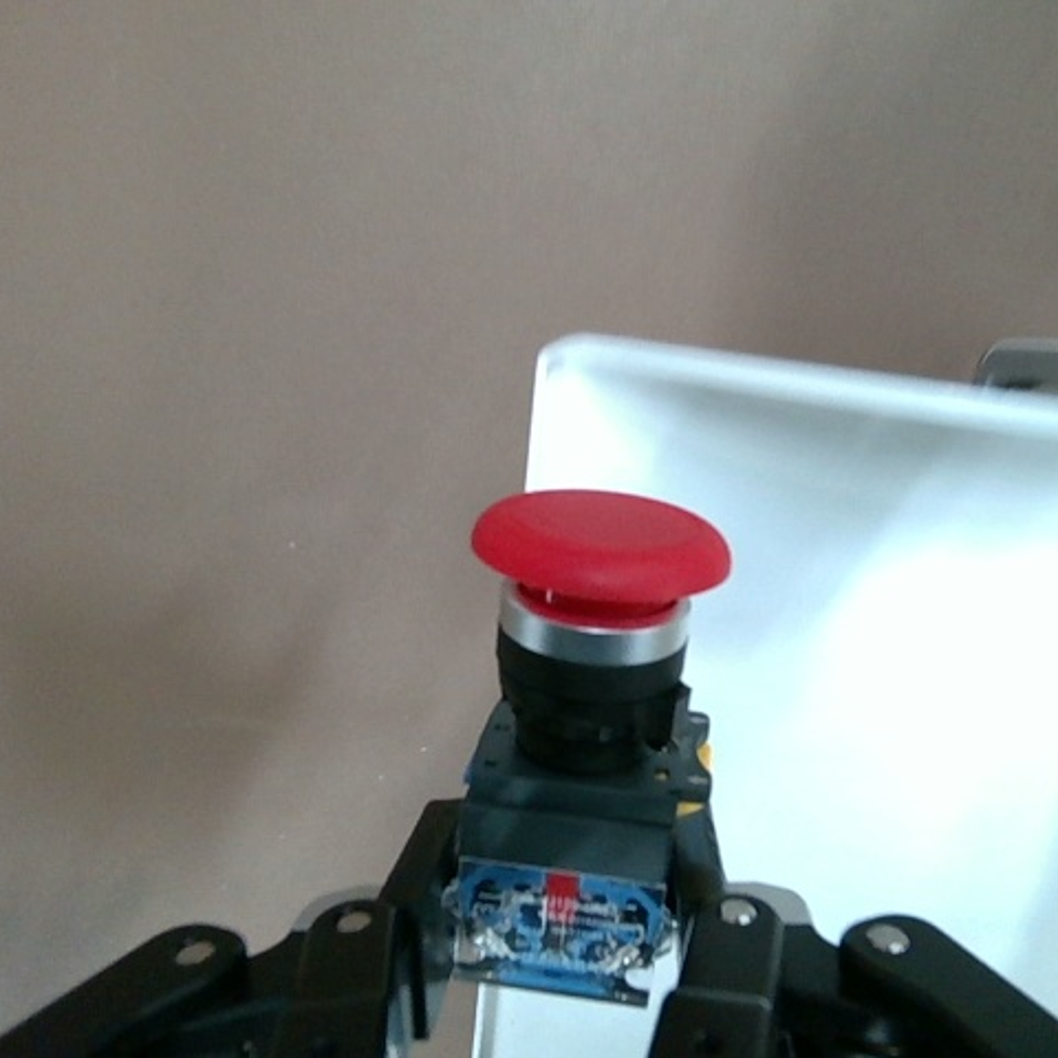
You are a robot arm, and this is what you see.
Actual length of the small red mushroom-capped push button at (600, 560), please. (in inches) about 1.5 inches
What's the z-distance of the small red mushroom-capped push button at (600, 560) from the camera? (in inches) about 5.0 inches
